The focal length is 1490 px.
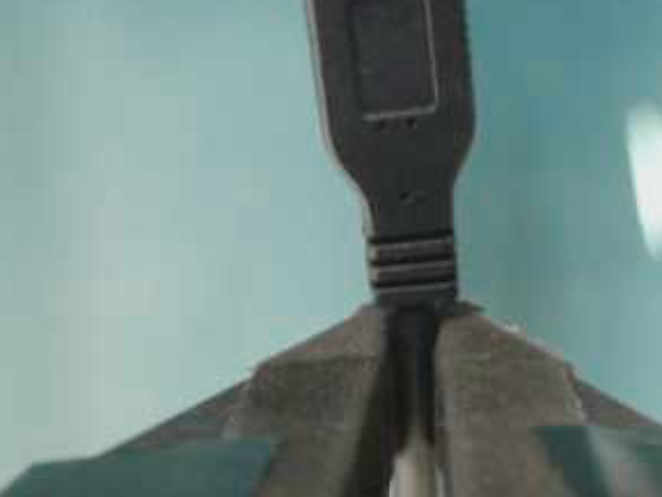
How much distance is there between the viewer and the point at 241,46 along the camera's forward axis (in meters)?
0.196

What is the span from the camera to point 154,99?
20.0 centimetres

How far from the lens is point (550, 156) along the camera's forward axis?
20.2cm

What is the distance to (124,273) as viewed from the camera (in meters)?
0.213

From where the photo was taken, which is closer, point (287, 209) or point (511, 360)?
point (511, 360)

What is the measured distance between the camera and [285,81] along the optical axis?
7.81 inches

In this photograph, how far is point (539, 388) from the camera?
0.120m

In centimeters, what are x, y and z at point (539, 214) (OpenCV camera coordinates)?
(2.9, -0.5, 20.7)

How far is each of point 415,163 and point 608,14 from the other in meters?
0.050

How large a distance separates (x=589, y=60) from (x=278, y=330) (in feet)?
0.197

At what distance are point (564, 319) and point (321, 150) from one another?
1.72 inches

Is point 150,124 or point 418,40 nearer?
point 418,40

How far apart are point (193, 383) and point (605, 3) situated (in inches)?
3.24

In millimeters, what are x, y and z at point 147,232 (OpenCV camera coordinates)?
(-25, -2, 209)

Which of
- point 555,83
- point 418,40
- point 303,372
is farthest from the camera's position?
point 555,83

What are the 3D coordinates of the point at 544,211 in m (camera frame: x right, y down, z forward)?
(0.030, -0.005, 0.207)

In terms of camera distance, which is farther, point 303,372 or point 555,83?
point 555,83

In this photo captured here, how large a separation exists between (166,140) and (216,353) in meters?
0.035

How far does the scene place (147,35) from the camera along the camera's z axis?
19.5 cm

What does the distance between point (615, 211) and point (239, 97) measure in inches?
2.12

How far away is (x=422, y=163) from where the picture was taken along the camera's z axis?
0.155 meters

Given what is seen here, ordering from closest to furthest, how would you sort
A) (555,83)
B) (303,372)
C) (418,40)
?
(303,372), (418,40), (555,83)

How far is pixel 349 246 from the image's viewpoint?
0.690 feet
